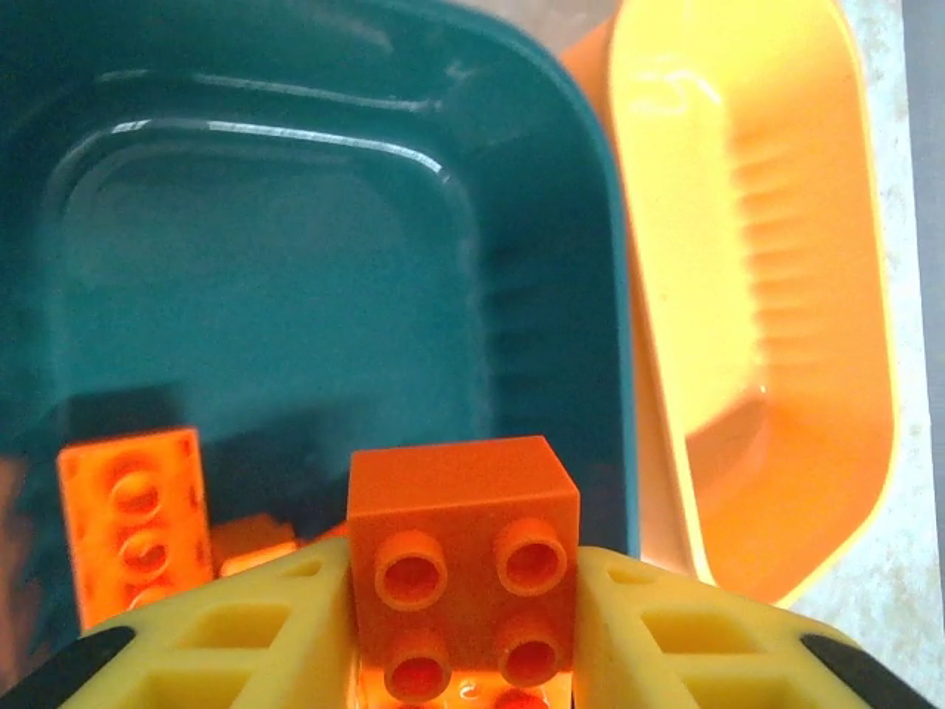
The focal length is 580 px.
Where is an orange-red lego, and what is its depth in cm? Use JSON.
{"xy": [464, 528], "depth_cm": 8.1}
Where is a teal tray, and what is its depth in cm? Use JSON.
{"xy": [313, 232], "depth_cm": 18.8}
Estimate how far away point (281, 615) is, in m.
0.070
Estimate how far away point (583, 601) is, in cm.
8.1
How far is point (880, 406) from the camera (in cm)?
28.2
